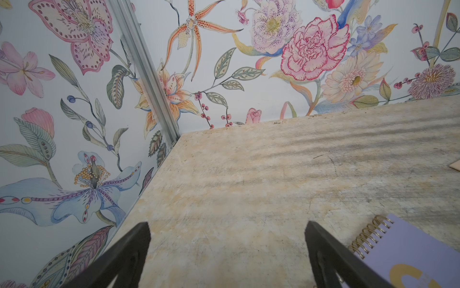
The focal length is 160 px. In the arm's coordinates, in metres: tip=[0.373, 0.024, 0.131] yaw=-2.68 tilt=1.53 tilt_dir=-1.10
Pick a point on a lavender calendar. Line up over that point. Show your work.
Lavender calendar: pixel (410, 254)
Spot straight below the gripper: below the image
Gap right in the image ≈ 0.165 m
Gap up in the image ≈ 0.031 m
Image right, in the arm's axes = (cos(yaw), sin(yaw)) = (cos(-2.68), sin(-2.68)) = (-0.895, -0.445)
Image up, in the arm's axes = (-sin(yaw), cos(yaw)) = (0.445, -0.895)
Move = gap right · image right + gap up · image up = 0.165 · (-0.895, -0.445) + 0.031 · (0.445, -0.895) = (-0.134, -0.101) m
Goal = tip + move = (0.373, 0.024) + (-0.134, -0.101) = (0.239, -0.077) m
Length of the move = √((-0.134)² + (-0.101)²) = 0.168 m
Lined up already (within 0.02 m)? 0.168 ≥ 0.02, so no
